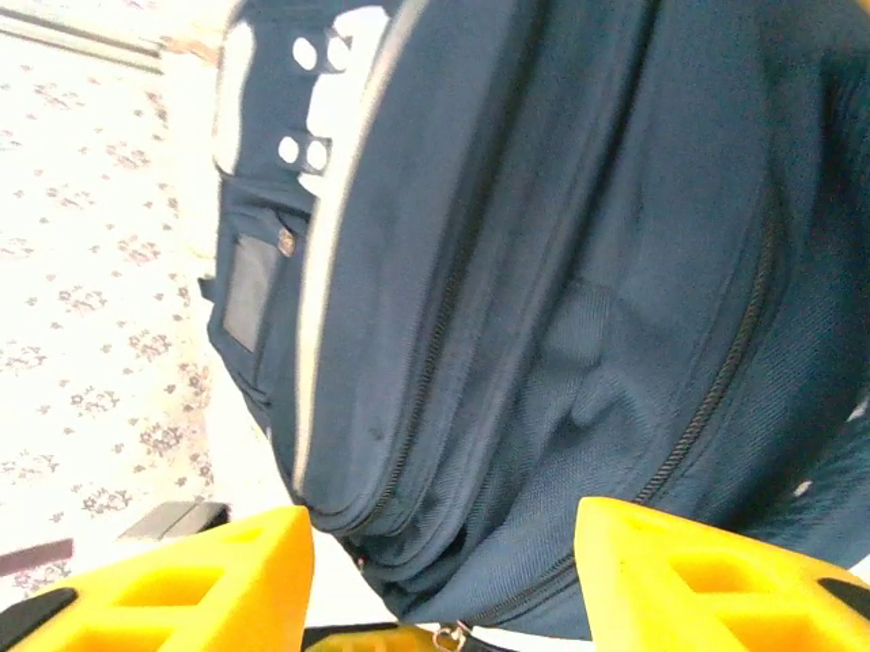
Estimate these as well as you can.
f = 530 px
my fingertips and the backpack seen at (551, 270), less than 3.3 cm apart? No.
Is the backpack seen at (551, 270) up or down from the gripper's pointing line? Up.
